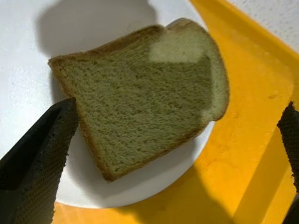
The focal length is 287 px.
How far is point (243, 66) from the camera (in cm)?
27.9
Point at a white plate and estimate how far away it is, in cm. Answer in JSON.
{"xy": [7, 78], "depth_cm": 20.3}
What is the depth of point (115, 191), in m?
0.234
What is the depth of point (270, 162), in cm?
29.0
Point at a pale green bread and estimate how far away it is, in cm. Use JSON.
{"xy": [142, 99], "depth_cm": 21.0}
